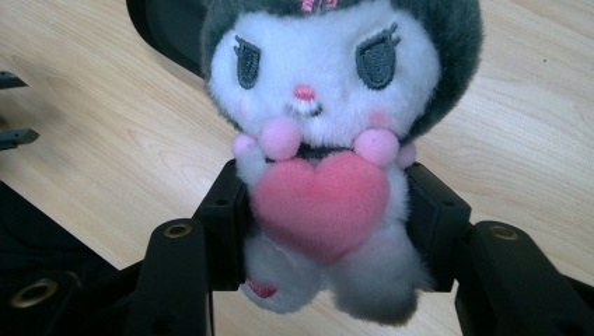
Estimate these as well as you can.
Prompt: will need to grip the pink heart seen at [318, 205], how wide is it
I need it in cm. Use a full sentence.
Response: The real-world width of the pink heart seen at [318, 205] is close to 3 cm.

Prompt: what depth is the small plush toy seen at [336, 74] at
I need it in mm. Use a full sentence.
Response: The small plush toy seen at [336, 74] lies at roughly 70 mm from the camera.

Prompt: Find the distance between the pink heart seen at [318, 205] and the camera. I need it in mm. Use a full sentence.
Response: In camera coordinates, the pink heart seen at [318, 205] has a depth of 74 mm.

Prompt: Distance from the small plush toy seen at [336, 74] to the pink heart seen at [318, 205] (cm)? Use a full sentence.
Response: The actual distance between the pink heart seen at [318, 205] and the small plush toy seen at [336, 74] is close to 3 cm.

